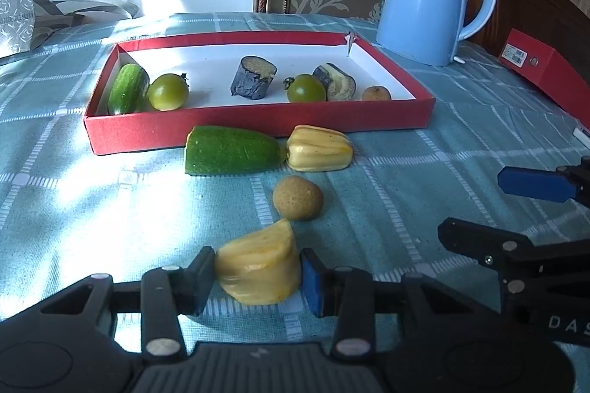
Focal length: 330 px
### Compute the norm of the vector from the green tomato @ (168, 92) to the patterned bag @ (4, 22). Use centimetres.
41.0

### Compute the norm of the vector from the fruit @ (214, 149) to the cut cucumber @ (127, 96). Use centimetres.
10.1

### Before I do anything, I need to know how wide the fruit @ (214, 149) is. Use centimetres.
3.0

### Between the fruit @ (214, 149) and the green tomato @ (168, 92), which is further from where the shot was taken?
green tomato

